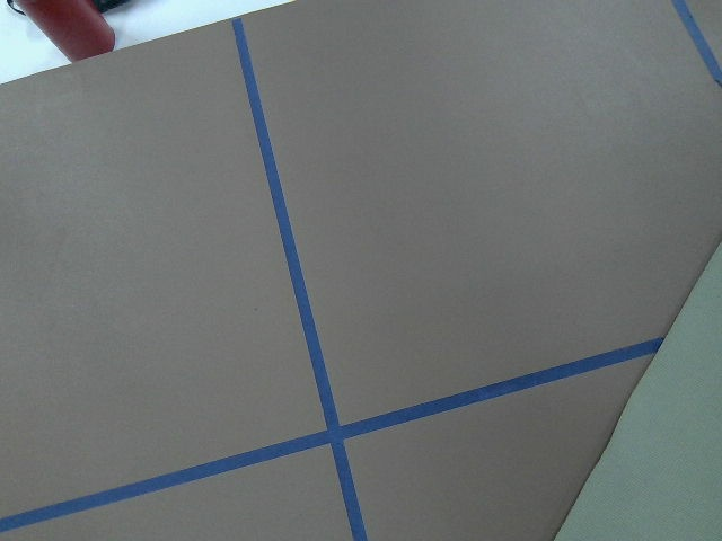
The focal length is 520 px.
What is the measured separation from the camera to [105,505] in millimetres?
402

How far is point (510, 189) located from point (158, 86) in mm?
337

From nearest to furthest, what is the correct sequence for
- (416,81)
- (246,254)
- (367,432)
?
(367,432), (246,254), (416,81)

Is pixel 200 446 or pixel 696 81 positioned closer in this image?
pixel 200 446

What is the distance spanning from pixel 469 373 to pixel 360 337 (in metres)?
0.09

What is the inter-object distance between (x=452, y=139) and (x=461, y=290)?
0.14m

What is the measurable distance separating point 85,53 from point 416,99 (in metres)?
0.41

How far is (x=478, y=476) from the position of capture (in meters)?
0.39

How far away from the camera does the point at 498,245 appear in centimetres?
43.3

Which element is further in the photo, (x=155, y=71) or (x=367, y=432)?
(x=155, y=71)

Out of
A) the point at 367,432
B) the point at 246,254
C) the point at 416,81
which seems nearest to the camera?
the point at 367,432

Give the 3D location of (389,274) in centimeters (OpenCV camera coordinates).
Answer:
(2.3, 0.1, 43.3)

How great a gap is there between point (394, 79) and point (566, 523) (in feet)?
1.28

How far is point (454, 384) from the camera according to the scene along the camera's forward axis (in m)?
0.41

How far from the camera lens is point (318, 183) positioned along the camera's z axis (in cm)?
45.7

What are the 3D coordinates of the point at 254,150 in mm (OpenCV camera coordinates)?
(-96, -110, 469)

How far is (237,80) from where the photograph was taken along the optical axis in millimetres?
488

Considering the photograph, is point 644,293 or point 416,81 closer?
point 644,293

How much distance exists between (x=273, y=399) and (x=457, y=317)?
0.524 feet

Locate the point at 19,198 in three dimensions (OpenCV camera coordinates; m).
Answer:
(-0.308, -0.067, 0.472)

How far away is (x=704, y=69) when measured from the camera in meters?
0.46

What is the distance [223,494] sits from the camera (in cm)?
39.8

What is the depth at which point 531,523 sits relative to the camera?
379 millimetres
